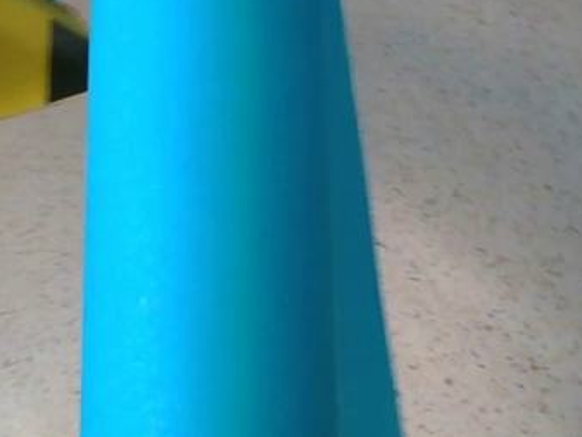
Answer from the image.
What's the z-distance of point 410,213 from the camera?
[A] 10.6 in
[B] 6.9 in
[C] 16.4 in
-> C
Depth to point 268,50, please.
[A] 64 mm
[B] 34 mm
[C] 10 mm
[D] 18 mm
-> A
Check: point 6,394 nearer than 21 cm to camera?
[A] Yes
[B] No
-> B
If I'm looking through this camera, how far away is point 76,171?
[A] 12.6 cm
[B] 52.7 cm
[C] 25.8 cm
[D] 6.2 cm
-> B
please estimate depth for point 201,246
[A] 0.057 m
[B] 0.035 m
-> A
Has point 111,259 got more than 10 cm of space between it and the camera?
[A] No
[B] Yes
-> A
